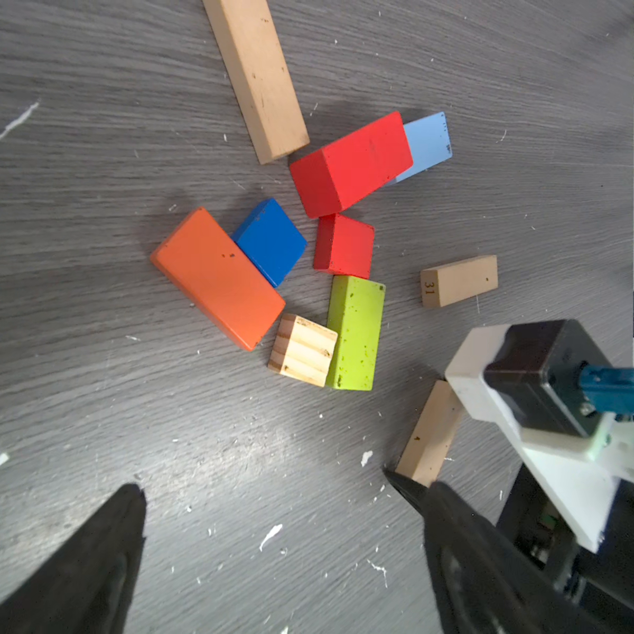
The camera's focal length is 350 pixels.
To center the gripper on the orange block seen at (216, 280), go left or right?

left

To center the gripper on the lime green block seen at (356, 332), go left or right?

right

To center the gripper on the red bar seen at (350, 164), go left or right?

right

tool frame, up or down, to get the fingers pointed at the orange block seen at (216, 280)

up

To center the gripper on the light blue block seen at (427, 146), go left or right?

right

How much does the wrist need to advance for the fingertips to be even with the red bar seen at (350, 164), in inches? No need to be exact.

5

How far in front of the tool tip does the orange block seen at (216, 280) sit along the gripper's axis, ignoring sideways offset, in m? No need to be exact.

0.08

